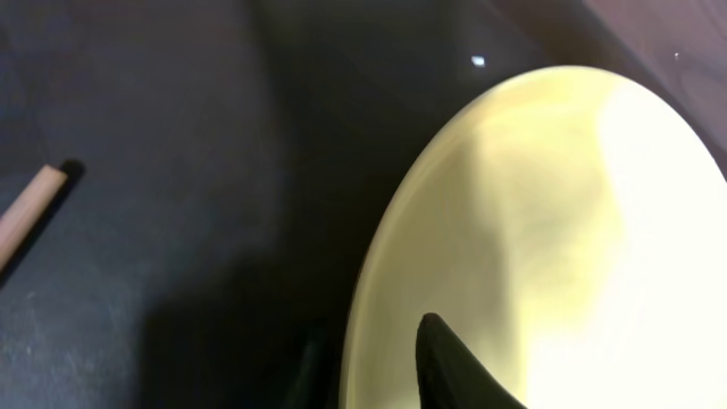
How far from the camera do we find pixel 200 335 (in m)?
0.09

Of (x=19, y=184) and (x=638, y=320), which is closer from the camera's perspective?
(x=19, y=184)

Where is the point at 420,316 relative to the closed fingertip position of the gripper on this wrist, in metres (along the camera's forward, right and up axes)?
(0.013, 0.017, 0.001)

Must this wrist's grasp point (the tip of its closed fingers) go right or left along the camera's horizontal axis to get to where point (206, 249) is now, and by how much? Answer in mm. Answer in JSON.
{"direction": "left", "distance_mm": 37}

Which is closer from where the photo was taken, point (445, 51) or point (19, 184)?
point (19, 184)

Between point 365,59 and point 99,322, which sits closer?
point 99,322

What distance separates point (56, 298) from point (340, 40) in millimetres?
91

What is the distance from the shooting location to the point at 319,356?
8.5 centimetres

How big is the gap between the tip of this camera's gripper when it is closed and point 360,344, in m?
0.005

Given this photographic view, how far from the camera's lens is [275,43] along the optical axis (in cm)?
9.6

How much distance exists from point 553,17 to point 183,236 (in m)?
0.15

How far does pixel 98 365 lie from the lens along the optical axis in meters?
0.08

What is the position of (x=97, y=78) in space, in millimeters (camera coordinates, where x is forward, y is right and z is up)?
(80, -59, 28)

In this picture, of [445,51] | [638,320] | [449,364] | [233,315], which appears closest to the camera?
[449,364]

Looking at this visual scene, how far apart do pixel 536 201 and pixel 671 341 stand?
91 millimetres

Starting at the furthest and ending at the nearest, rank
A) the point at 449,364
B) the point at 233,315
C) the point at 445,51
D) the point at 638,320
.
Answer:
the point at 638,320 > the point at 445,51 > the point at 233,315 > the point at 449,364

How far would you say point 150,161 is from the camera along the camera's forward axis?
0.272ft

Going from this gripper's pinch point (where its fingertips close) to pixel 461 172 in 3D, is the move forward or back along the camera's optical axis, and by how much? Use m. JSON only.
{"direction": "forward", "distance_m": 0.025}

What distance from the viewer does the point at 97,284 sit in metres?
0.08

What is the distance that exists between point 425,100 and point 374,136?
0.074 ft

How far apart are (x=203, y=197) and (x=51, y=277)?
3.3 cm

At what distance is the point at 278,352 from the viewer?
0.09 meters

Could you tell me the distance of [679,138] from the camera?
159 mm

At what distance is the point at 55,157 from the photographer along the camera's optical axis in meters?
0.08

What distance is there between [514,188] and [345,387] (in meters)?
0.09

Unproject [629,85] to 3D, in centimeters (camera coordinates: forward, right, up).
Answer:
(14.7, 10.6, 4.8)

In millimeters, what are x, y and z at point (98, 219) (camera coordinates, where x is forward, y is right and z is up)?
(78, -57, -3)
